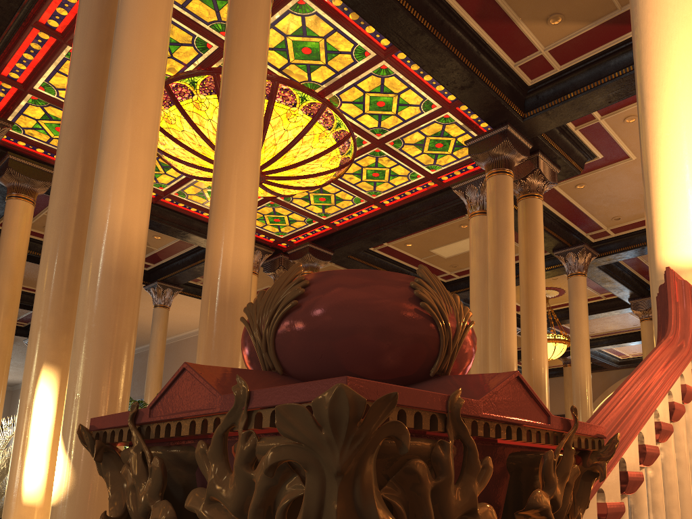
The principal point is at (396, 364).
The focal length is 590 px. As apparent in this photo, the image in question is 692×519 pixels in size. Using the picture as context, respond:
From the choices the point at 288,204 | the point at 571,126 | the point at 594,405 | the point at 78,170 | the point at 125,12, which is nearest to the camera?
the point at 125,12

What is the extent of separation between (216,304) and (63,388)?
46.5 inches

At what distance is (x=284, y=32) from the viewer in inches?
251

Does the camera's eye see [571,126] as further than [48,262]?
Yes

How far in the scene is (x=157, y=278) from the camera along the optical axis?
44.3 feet

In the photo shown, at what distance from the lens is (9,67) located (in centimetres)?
696

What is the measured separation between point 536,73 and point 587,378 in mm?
5724

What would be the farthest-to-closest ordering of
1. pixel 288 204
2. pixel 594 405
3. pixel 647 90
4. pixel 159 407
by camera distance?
pixel 594 405 > pixel 288 204 > pixel 647 90 > pixel 159 407

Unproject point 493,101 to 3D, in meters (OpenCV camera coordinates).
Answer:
(1.17, -3.16, 7.06)

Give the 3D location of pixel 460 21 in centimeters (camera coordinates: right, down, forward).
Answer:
(67, -362, 621)

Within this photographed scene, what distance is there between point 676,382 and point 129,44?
4030mm

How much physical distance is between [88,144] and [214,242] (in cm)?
124

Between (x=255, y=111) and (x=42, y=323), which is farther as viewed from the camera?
(x=255, y=111)

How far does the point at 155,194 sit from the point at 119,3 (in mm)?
6375

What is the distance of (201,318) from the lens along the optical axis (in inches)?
167

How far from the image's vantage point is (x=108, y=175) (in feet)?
12.1

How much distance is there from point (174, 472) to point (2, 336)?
8991mm

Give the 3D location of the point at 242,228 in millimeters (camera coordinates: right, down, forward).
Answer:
(-1122, -1005, 4340)

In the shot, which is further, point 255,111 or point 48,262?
point 255,111

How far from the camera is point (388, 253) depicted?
12.5 meters

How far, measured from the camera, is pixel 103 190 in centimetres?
368

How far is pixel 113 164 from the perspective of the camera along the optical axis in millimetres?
3715

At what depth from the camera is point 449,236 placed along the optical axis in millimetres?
11629
